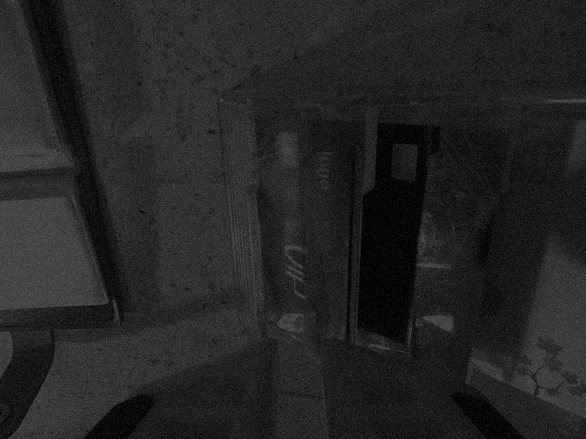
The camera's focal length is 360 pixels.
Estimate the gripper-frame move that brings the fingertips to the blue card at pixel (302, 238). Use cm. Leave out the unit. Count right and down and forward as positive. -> +0.1, -1.3, +4.0
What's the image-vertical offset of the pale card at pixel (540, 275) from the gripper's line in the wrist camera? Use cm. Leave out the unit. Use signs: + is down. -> -1.3
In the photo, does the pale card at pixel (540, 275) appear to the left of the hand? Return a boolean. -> False
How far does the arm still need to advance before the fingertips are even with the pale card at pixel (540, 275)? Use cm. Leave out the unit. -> 1.7
